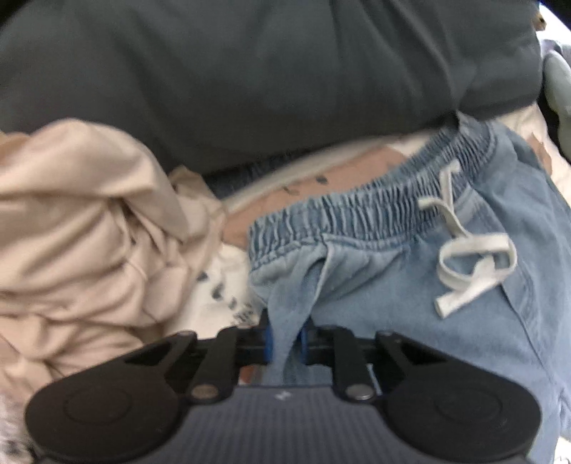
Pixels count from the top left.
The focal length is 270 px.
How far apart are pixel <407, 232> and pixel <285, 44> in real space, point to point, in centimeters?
Close to 15.7 centimeters.
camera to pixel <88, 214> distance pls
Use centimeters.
I'd say 9.8 centimeters.
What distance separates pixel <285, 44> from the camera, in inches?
Looks like 5.0 inches.
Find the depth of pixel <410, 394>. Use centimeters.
5.4 centimeters.
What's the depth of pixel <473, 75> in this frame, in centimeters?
18.5 centimeters from the camera.
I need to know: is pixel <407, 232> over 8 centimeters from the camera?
Yep.
